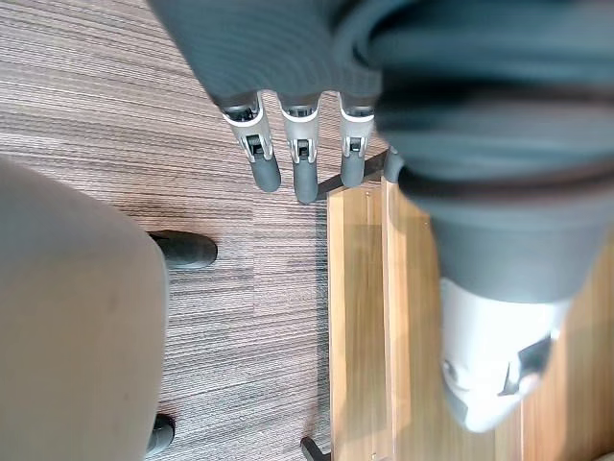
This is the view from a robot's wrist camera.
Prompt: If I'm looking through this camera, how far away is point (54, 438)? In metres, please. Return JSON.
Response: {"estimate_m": 0.116}

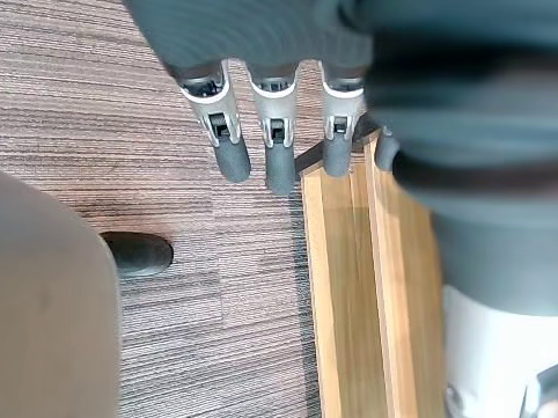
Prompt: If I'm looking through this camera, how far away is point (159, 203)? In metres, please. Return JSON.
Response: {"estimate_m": 0.545}

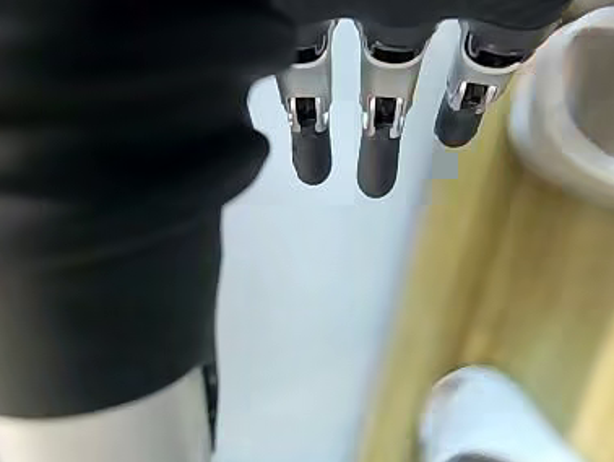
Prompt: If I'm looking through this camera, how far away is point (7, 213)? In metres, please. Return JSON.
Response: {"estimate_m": 0.046}

